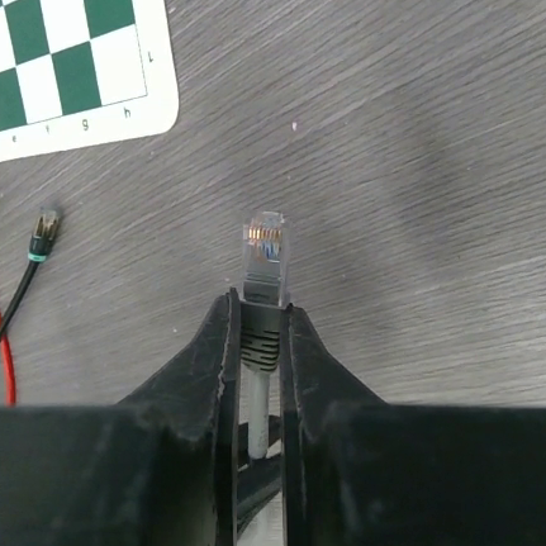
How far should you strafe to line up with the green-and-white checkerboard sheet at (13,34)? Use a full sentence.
Lining my fingers up with the green-and-white checkerboard sheet at (13,34) takes a sideways move of 16.4 centimeters left.
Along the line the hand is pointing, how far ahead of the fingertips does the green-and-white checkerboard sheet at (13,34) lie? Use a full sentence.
Along the tool axis, the green-and-white checkerboard sheet at (13,34) sits beyond the tool tip by 24.3 centimeters.
